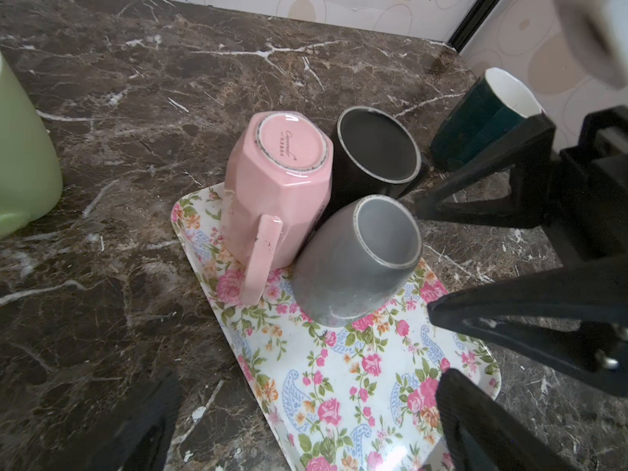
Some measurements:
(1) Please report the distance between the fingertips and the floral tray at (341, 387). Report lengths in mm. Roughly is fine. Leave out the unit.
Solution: 148
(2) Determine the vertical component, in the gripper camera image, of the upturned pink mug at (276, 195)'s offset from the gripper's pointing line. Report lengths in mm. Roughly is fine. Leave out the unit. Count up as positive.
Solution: 36
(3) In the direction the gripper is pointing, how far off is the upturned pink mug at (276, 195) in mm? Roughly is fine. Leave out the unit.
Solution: 93
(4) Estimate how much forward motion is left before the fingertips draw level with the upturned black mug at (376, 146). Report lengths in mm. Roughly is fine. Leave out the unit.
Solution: 167
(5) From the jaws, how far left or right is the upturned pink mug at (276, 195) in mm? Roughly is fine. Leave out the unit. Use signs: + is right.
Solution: -17
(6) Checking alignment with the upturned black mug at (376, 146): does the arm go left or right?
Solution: right
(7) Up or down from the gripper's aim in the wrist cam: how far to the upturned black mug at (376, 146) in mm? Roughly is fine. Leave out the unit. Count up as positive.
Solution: 51
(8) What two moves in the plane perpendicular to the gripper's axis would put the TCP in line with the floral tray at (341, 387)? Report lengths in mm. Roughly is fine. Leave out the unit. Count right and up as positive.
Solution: 30, -119
